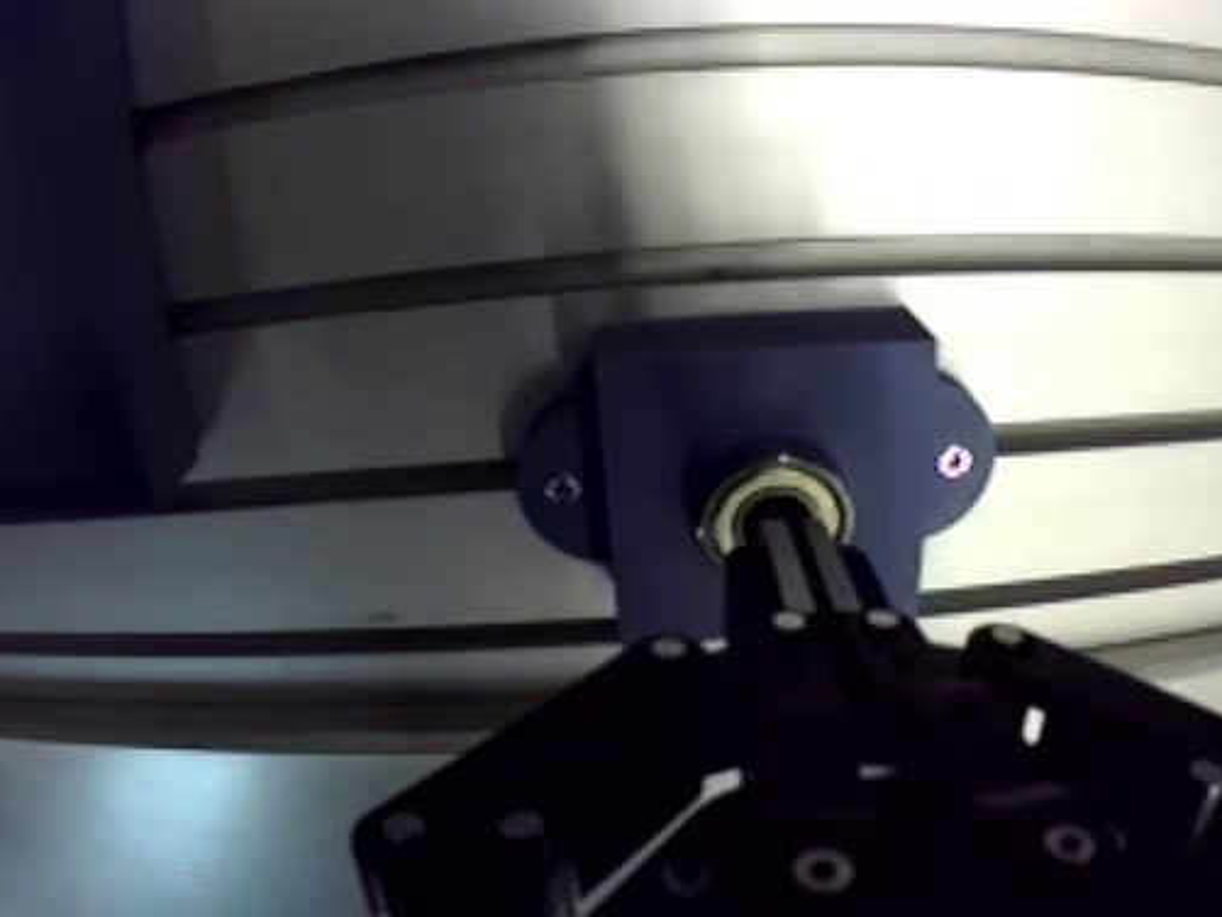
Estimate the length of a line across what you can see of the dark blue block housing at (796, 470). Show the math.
Physical span ≈ 11.9 cm
Endpoints: (514, 491), (994, 457)
Span in pixels = √((994 - 514)² + (491 - 457)²) = 481 px
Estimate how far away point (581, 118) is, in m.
0.20
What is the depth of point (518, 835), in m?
0.10
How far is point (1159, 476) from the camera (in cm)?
23.6
